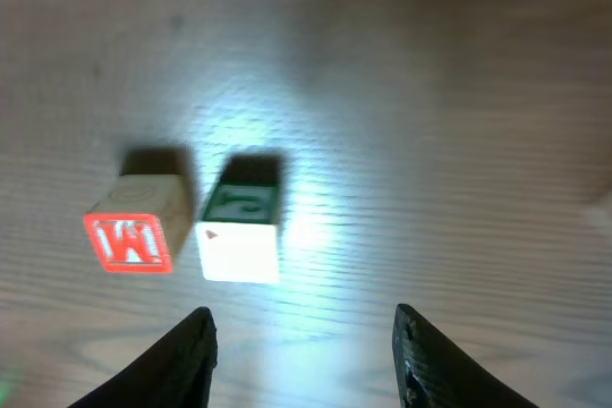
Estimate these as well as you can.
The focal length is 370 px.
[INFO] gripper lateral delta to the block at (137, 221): 6 centimetres to the left
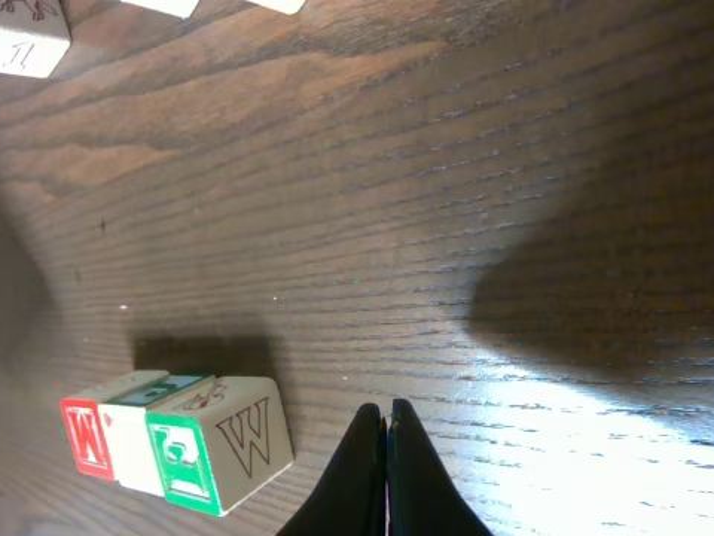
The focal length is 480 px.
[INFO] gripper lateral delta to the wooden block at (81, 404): 11 centimetres to the left
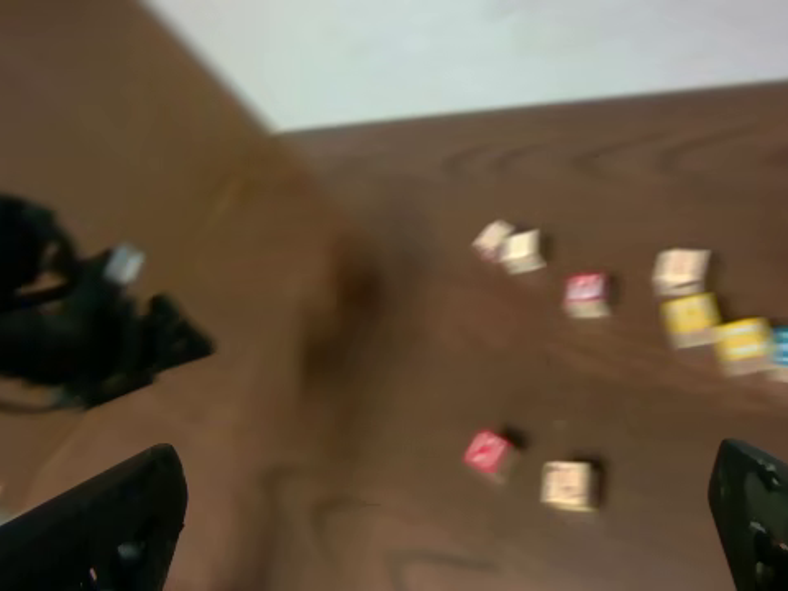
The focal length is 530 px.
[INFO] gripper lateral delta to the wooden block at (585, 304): 13 centimetres to the right
